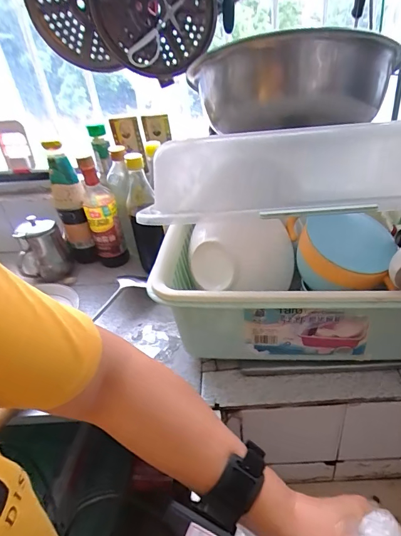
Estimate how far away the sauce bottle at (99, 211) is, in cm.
75.4
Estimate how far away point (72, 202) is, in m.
0.724
